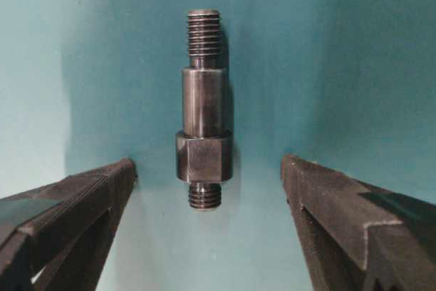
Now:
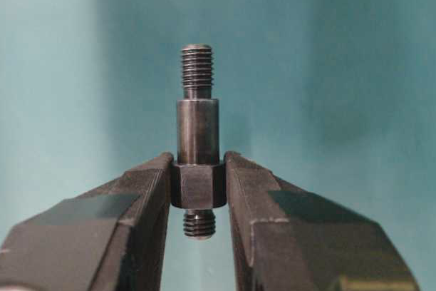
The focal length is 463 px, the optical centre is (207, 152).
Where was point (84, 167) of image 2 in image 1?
[67, 130]
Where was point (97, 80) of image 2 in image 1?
[86, 20]
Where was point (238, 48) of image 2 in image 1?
out of view
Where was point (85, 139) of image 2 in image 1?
[70, 95]
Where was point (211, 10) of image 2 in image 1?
out of view
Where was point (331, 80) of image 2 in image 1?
[388, 40]
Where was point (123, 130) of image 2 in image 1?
[118, 87]
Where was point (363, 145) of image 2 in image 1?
[416, 125]
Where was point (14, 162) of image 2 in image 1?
out of view
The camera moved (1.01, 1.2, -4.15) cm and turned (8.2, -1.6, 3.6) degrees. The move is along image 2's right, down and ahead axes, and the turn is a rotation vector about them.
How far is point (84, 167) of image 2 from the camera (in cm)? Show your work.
Match in image 1: (67, 130)
Lens distortion: small
Without the rotation = (67, 130) rotated by (-8.2, 1.6, -3.6) degrees = (81, 205)
Shift in y = 205 - 167 = 38 px
Pixels from centre = 205 - 152 = 53 px
Depth = (focal length * move down - pixels from centre * move ahead) / shift = (463 * 1.2 - 53 * (-4.15)) / 38 = (555.6 - (-219.95)) / 38 = 775.55 / 38 = 20.4 cm
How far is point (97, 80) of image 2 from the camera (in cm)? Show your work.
Match in image 1: (86, 20)
Lens distortion: small
Without the rotation = (86, 20) rotated by (-8.2, 1.6, -3.6) degrees = (97, 97)
Shift in y = 97 - 80 = 17 px
Pixels from centre = 97 - 152 = -55 px
Depth = (focal length * move down - pixels from centre * move ahead) / shift = (463 * 1.2 - (-55) * (-4.15)) / 17 = (555.6 - 228.25) / 17 = 327.35 / 17 = 19.3 cm
